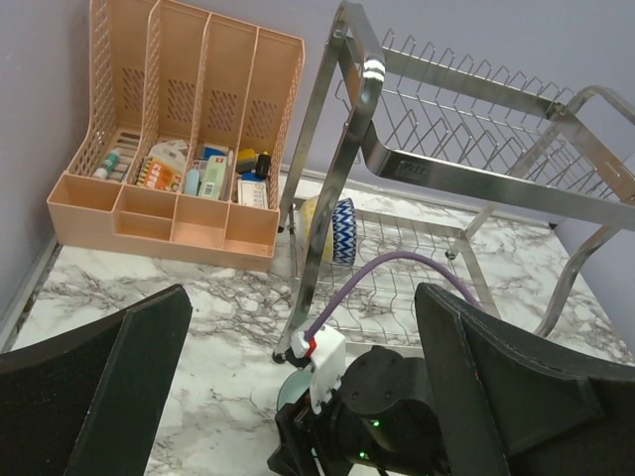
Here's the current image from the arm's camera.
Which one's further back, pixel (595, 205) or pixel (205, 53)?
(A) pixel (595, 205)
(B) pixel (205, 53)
B
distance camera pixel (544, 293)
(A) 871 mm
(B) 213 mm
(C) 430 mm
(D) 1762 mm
A
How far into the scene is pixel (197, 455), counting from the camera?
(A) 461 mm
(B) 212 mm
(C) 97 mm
A
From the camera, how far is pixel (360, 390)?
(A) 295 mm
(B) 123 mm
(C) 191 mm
A
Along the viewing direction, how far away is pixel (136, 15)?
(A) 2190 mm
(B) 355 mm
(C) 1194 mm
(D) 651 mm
D
